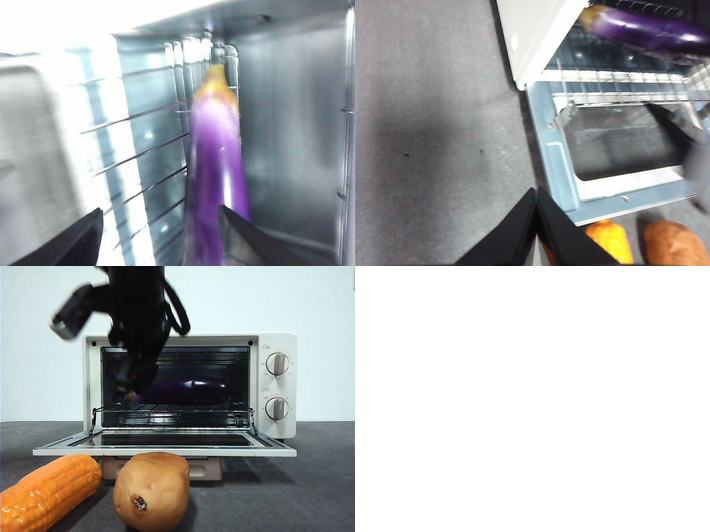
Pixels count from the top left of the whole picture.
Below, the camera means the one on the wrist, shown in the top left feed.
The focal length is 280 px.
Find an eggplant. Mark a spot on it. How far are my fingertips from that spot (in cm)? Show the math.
Where the fingertips would meet: at (162, 215), depth ≈ 12.3 cm
Eggplant: at (215, 187), depth ≈ 17.6 cm
Ahead = object depth − fingertip depth = 17.6 − 12.3 = 5.3 cm
Right of the fingertips ≈ 3.3 cm
Down from the fingertips ≈ -0.5 cm
Distance = √(ahead² + right² + down²) = √(5.3² + 3.3² + (-0.5)²) = 6.3 cm
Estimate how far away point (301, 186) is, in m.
0.287
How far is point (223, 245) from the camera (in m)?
0.112
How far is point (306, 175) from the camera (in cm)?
28.0
